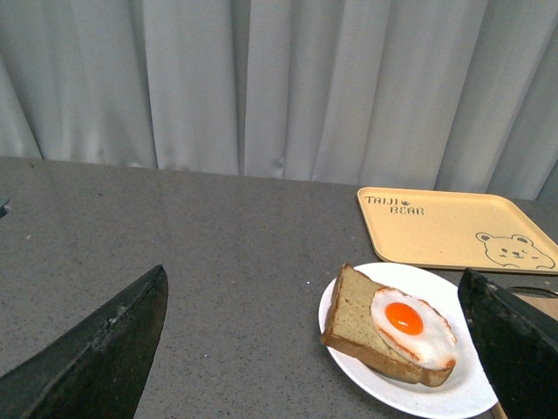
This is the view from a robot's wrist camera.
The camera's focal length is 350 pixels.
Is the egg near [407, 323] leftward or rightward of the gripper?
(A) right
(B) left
A
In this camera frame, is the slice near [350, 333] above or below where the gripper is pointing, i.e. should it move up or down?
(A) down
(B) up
A
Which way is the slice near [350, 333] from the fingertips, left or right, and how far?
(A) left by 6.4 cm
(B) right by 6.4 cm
B
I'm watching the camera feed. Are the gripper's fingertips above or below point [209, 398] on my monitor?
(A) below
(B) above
B
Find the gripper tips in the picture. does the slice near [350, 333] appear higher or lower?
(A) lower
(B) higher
A
